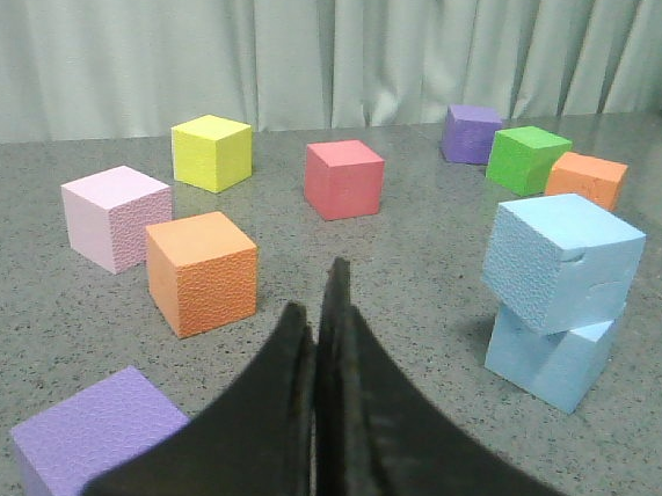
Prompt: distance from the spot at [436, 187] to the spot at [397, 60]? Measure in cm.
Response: I'd say 23.9 centimetres.

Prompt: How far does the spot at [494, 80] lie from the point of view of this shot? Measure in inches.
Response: I'd estimate 35.0 inches.

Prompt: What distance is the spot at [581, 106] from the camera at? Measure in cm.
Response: Its depth is about 95.9 centimetres.

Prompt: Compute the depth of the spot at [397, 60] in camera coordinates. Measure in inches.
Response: 31.3 inches.

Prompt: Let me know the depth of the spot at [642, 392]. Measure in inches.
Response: 15.3 inches or so.

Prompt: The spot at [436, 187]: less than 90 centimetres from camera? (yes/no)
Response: yes

